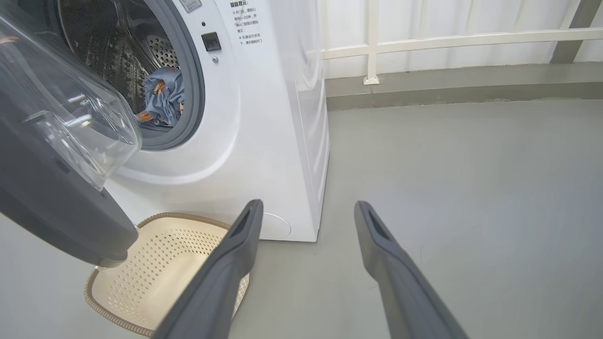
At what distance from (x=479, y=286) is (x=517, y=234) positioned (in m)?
0.167

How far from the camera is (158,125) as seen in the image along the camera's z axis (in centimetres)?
48.2

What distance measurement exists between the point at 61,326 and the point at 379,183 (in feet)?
2.854

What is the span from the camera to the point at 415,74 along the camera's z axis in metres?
1.028

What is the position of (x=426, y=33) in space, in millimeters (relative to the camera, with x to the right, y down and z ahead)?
(493, -535, 873)

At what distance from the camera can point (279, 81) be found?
304 millimetres

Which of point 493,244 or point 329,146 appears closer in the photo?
point 493,244

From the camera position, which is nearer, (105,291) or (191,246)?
(105,291)

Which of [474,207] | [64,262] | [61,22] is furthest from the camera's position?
[64,262]

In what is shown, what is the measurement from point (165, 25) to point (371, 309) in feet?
1.854

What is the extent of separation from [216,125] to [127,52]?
1.458 ft

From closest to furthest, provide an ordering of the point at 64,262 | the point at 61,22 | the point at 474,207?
1. the point at 61,22
2. the point at 474,207
3. the point at 64,262

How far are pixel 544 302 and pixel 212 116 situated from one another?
0.654 m

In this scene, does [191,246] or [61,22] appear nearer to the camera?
[61,22]

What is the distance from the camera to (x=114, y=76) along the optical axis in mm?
549

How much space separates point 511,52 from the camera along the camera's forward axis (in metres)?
0.917

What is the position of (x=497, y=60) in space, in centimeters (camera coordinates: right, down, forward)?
(85.4, -47.7, 95.1)

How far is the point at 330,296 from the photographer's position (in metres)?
0.450

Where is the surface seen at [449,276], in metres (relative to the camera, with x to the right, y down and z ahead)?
(0.291, 0.210, 0.437)

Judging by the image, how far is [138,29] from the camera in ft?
1.884

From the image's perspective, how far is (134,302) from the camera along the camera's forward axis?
1.615ft

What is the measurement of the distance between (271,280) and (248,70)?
428 mm

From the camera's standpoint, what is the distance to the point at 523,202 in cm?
53.1
